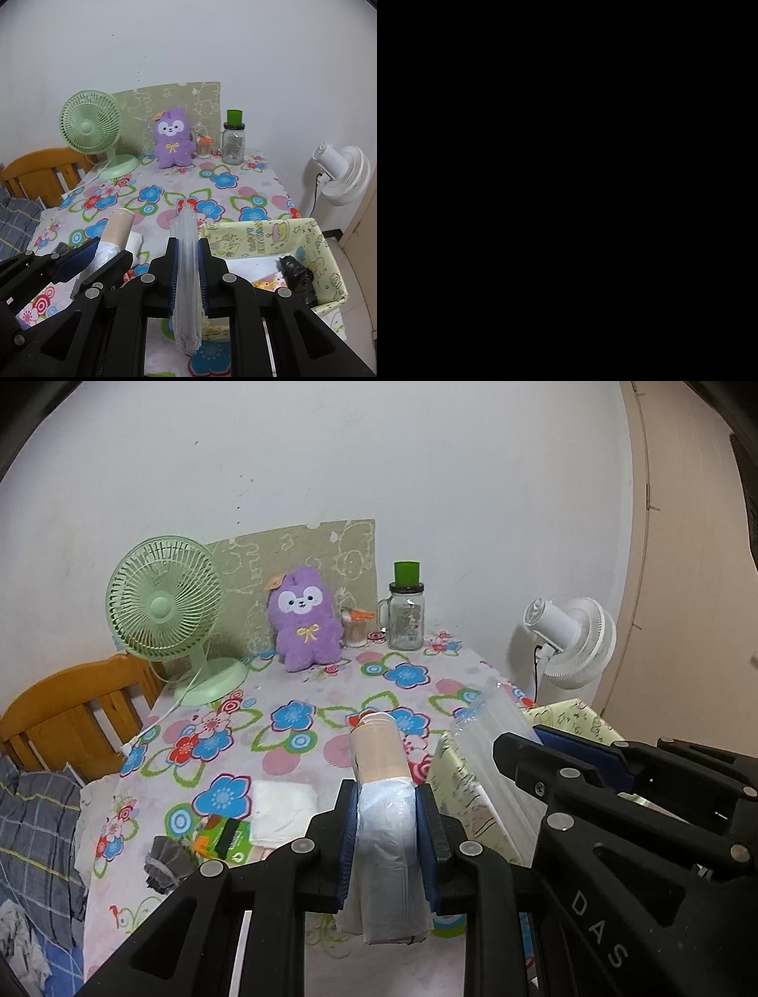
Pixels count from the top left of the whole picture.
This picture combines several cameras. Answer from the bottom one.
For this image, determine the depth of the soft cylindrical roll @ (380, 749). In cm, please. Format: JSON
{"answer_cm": 12}
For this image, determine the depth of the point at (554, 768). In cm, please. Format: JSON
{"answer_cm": 9}
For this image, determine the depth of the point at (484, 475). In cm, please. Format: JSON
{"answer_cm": 60}
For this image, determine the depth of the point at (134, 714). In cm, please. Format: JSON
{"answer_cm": 61}
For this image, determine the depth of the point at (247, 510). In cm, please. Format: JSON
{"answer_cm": 52}
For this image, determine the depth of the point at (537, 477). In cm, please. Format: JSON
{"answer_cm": 62}
